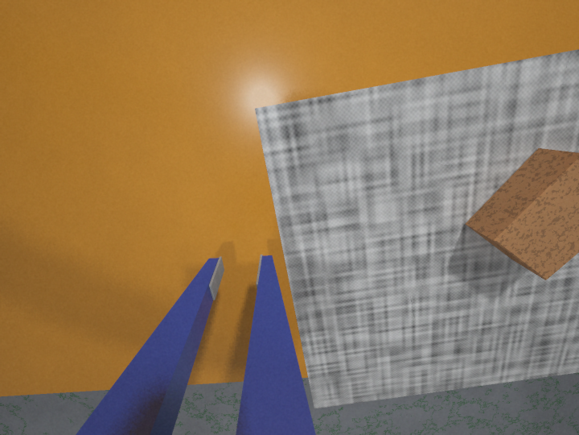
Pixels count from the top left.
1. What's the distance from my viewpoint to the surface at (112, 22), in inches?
5.7 inches from the camera.
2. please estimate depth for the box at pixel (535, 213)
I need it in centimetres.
15.8 centimetres from the camera.
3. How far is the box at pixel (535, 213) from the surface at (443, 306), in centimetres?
About 9.8 centimetres apart.
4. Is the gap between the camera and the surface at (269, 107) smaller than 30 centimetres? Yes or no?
yes
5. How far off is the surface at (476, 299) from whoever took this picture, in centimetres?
21.5 centimetres, roughly.
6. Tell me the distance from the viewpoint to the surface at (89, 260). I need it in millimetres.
About 195 millimetres.
